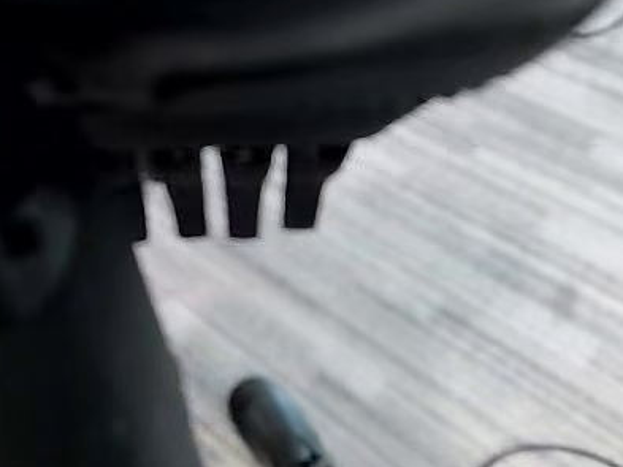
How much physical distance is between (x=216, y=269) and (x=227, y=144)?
52.7 centimetres

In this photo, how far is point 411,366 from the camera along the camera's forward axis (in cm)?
54.3

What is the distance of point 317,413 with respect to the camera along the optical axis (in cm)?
52.6

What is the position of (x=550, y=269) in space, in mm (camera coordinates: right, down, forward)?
(262, 40, 582)

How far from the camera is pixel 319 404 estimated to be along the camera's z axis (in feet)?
1.74

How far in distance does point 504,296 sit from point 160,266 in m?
0.41

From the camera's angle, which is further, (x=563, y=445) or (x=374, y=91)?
(x=563, y=445)

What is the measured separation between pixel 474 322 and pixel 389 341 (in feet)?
0.31

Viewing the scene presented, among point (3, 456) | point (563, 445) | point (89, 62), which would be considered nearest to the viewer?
point (89, 62)

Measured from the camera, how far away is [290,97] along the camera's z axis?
0.203ft

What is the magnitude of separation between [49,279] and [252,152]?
5.0 centimetres

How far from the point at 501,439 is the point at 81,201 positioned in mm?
546

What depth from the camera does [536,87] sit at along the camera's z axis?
66.3cm

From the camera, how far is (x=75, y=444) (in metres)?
0.08

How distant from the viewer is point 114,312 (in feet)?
0.26

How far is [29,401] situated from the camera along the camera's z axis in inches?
2.71

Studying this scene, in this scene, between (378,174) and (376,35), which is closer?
(376,35)

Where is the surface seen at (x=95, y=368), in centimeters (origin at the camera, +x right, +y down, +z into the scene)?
(-3.6, 2.2, 7.5)

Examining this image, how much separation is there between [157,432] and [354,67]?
75 millimetres

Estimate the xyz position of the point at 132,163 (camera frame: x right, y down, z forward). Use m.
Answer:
(-0.032, -0.012, 0.081)

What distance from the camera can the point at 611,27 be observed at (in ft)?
2.26

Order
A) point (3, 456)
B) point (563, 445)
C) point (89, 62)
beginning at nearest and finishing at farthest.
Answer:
point (89, 62) < point (3, 456) < point (563, 445)

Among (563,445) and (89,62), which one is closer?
(89,62)
